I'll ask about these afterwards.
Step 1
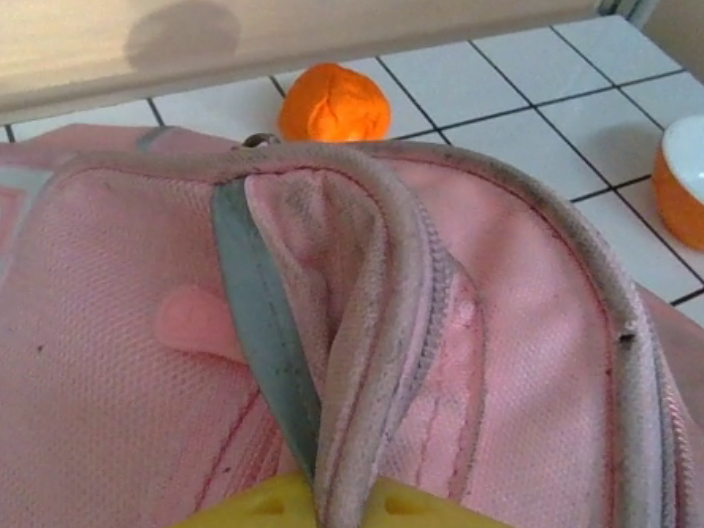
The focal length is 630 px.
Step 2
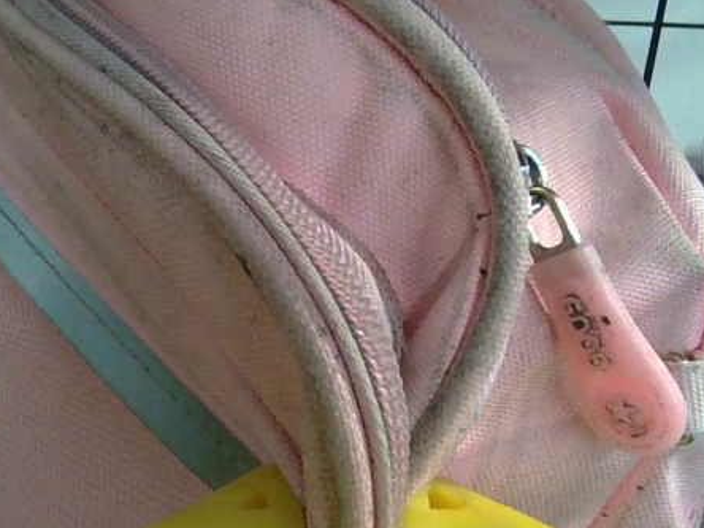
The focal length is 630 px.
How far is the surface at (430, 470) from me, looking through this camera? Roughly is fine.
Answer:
77 mm
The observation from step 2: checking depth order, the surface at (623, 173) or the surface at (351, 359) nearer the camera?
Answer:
the surface at (351, 359)
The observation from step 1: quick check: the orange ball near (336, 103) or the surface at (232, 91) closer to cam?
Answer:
the orange ball near (336, 103)
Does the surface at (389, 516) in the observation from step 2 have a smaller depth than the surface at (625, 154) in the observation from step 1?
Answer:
yes
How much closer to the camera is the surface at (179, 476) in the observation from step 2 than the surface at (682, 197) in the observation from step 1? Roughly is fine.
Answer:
324 mm
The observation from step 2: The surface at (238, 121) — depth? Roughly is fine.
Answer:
87 mm
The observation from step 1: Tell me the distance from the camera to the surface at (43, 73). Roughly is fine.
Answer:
442 mm
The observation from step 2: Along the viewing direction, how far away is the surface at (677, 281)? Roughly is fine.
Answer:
103 mm
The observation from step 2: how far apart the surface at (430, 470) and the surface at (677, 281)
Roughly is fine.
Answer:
55 mm
